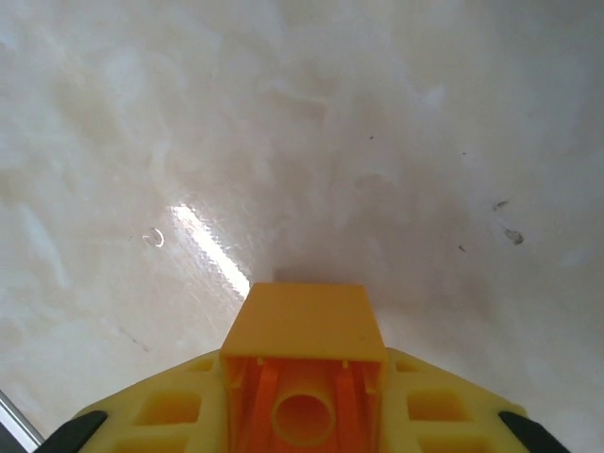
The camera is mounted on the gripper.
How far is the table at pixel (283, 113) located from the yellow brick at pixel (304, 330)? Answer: 5.9 centimeters
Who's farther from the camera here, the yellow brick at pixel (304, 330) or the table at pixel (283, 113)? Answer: the table
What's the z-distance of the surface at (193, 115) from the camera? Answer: 10.6 centimeters
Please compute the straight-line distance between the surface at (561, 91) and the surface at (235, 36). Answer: 8.6 centimeters
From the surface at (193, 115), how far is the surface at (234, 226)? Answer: 3.4 centimeters
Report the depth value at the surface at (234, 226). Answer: 11.2 centimeters
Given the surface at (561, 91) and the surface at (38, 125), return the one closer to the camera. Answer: the surface at (561, 91)
